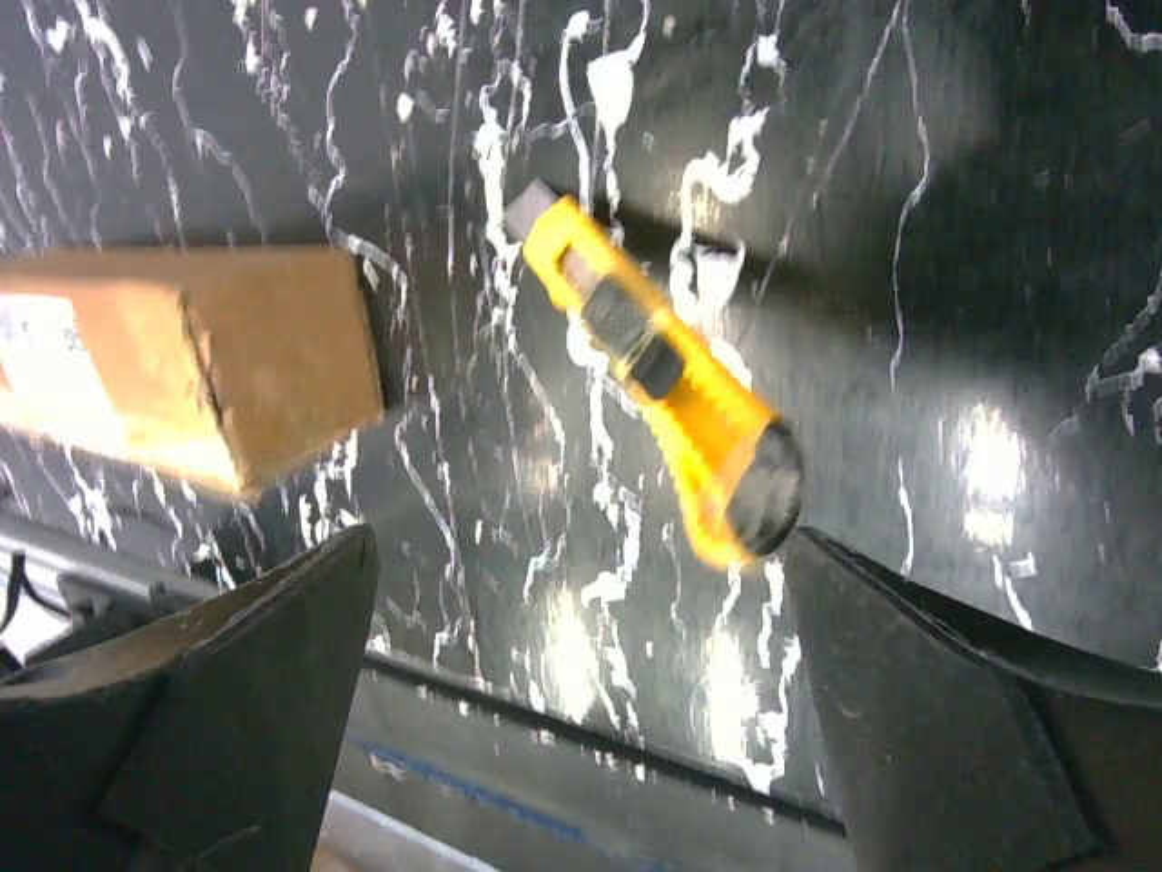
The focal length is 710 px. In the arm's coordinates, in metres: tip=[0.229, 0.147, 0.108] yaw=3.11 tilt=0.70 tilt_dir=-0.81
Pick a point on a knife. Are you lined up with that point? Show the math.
Knife: at (663, 373)
Spot straight below the gripper: (737, 404)
Offset right in the image ~ -0.004 m
Offset up in the image ~ 0.022 m
Image right, in the arm's axes = (cos(yaw), sin(yaw)) = (cos(3.11), sin(3.11)) = (-1.000, 0.032)
Image up, in the arm's axes = (-sin(yaw), cos(yaw)) = (-0.032, -1.000)
Move = offset right * image right + offset up * image up = -0.004 * (-1.000, 0.032) + 0.022 * (-0.032, -1.000) = (0.003, -0.022) m
Goal = tip + move = (0.229, 0.147) + (0.003, -0.022) = (0.232, 0.125) m
Distance to move = sqrt(0.003**2 + (-0.022)**2) = 0.022 m
Lined up (within 0.02 m)? 0.022 >= 0.02, so no
